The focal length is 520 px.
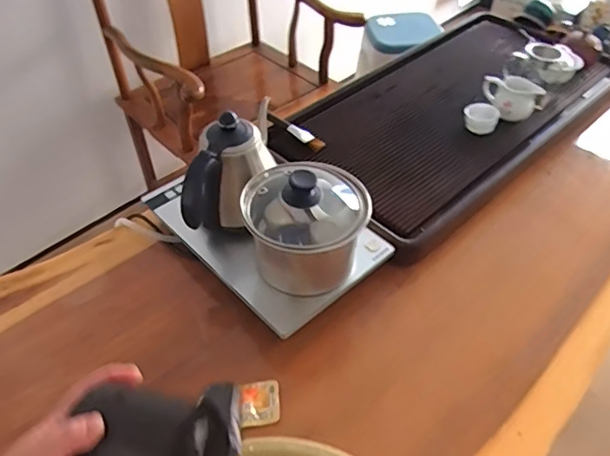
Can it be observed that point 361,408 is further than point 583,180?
No

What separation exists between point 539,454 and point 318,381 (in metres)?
0.281

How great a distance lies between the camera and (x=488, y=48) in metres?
1.201

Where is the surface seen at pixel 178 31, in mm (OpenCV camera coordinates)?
(-447, -693, 1843)

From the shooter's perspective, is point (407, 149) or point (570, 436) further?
point (570, 436)

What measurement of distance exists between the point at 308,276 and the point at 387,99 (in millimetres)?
551

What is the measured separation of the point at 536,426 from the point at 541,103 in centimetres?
69.6

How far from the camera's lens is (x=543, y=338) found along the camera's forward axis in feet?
2.473

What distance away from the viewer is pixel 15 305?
80.8 centimetres

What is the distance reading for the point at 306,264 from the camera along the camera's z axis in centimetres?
73.1

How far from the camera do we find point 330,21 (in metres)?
1.635

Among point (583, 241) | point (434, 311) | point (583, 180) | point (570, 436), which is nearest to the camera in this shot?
point (434, 311)

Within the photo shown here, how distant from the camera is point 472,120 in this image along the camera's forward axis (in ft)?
3.375

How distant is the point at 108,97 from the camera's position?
5.630 feet

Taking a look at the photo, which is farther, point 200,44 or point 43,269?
point 200,44

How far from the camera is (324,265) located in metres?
0.731

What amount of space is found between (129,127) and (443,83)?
3.703 ft

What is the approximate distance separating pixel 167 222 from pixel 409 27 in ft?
5.472

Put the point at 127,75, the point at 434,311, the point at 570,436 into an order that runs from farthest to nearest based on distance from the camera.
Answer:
1. the point at 127,75
2. the point at 570,436
3. the point at 434,311

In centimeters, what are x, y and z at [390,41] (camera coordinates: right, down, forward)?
(36.2, -78.7, 219.8)

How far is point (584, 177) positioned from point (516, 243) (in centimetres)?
27.5

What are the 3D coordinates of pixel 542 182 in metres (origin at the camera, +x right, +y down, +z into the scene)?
(0.463, -0.089, 1.016)

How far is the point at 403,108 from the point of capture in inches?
43.84
